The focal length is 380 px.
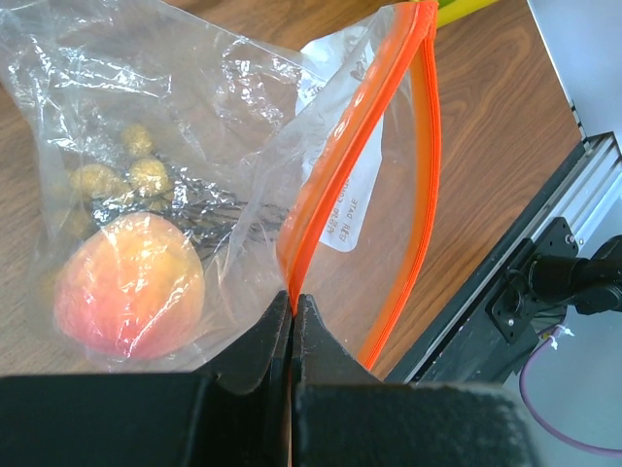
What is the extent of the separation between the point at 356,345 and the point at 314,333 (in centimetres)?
31.5

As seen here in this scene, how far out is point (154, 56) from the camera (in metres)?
0.309

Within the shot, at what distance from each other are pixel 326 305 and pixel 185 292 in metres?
0.150

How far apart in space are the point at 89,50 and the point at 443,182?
0.377 m

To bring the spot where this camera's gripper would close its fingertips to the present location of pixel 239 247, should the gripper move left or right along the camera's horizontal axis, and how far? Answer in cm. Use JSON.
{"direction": "left", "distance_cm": 5.8}

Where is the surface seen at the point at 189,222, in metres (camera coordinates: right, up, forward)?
(-0.104, 0.012, 0.308)

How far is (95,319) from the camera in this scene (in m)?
0.257

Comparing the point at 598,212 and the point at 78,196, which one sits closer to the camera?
the point at 78,196

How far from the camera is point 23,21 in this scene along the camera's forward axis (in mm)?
267

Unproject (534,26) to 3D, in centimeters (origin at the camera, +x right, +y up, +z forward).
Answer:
(31.0, 30.0, 53.5)

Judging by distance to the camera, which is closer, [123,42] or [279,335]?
[279,335]

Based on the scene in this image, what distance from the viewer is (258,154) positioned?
13.44 inches

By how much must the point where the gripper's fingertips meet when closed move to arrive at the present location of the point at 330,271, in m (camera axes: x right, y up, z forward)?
(0.022, -0.011, 0.239)

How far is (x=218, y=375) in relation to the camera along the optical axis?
0.073 m

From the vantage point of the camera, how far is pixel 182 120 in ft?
1.045

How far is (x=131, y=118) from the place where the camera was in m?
0.302

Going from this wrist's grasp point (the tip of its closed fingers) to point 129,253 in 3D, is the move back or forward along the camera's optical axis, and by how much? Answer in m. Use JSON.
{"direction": "forward", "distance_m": 0.123}

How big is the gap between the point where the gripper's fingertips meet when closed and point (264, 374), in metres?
0.073

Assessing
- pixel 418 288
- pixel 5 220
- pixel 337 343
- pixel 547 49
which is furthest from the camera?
pixel 547 49

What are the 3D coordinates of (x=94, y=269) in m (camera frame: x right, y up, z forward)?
(-0.155, -0.023, 0.262)

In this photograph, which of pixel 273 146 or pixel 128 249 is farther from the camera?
pixel 273 146

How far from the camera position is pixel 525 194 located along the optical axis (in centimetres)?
53.0

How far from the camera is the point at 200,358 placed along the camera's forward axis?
31.3 cm

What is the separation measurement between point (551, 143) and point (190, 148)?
0.519 meters

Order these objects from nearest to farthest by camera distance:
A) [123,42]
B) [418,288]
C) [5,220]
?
[5,220] → [123,42] → [418,288]

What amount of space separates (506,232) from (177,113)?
0.435m

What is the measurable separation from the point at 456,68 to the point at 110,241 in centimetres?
43.0
